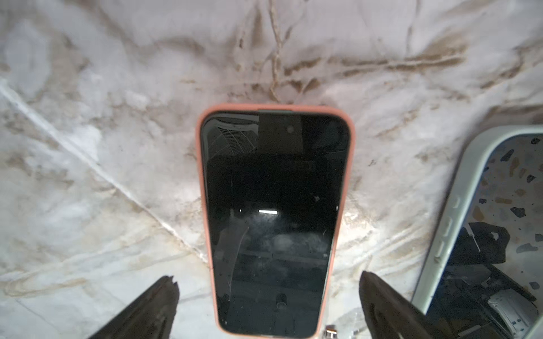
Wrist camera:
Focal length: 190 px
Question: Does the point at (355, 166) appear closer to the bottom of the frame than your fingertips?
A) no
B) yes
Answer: A

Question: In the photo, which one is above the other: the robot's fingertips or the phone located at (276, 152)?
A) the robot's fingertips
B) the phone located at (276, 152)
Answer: B

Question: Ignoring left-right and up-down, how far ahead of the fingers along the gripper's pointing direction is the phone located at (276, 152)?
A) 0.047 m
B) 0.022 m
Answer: B

